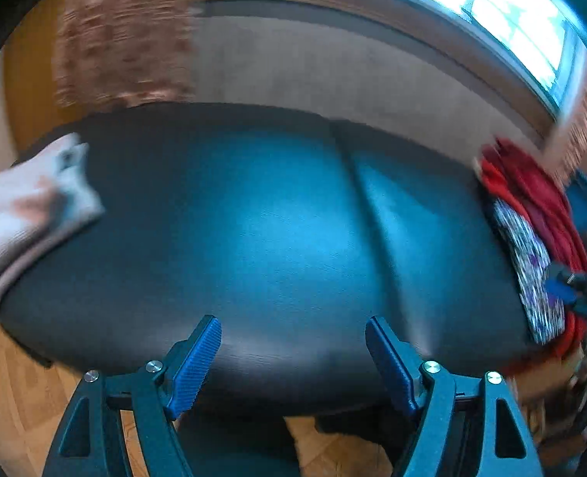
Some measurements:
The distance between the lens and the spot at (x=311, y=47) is 505 millimetres.
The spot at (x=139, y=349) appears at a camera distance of 137 millimetres.
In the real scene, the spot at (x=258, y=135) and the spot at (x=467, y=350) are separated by 421 millimetres, point to point.
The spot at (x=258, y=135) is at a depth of 369 millimetres.
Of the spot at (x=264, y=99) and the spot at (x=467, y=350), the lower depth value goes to the spot at (x=467, y=350).
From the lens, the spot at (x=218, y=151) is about 319 millimetres away.
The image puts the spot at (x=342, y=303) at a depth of 198 millimetres.
